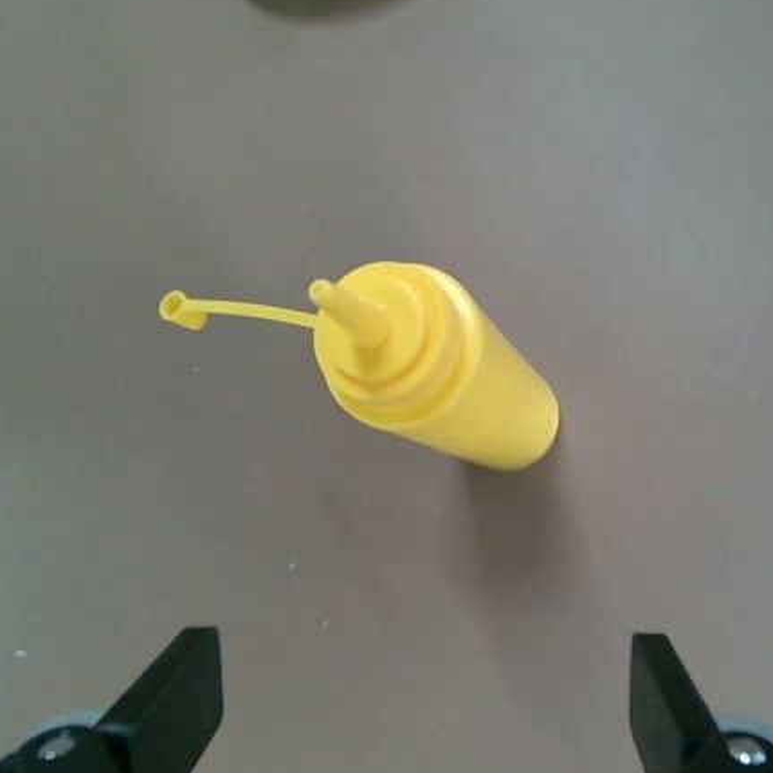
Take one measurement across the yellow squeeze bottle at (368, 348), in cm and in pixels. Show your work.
Real size: about 4.2 cm
Edges: (341, 402), (413, 263)
Size in pixels = sqrt((413 - 341)^2 + (402 - 263)^2) = 157 px
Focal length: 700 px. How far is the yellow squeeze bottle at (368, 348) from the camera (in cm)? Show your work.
Depth = focal length * real size / size in pixels = 700 * 4.2 / 157 = 18.7 cm
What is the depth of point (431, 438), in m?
0.211
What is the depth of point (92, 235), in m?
0.419
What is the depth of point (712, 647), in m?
0.278
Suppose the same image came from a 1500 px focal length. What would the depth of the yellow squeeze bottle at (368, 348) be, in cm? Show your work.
Depth = focal length * real size / size in pixels = 1500 * 4.2 / 157 = 40.1 cm
